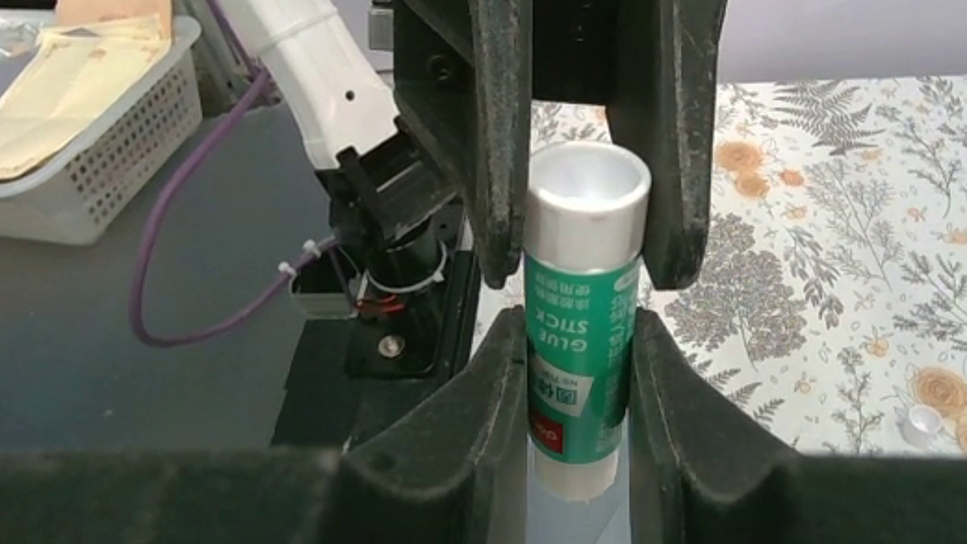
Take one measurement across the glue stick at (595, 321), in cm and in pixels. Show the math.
Physical size ≈ 1.8 cm
Edge pixels: (528, 317), (633, 324)
Apparent size = √((633 − 528)² + (324 − 317)²) = 105 px
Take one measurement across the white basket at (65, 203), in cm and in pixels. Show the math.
Physical size ≈ 21.3 cm
Edge pixels: (18, 238), (194, 75)
Apparent size = √((194 − 18)² + (238 − 75)²) = 240 px
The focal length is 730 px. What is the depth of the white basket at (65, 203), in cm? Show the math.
Depth = focal length × physical size / apparent size = 730 × 21.3 / 240 = 64.8 cm
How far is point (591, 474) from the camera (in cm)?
13.8
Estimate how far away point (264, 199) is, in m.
0.685
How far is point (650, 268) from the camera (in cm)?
11.3
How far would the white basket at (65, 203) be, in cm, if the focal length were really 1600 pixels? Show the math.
Depth = focal length × physical size / apparent size = 1600 × 21.3 / 240 = 142.0 cm
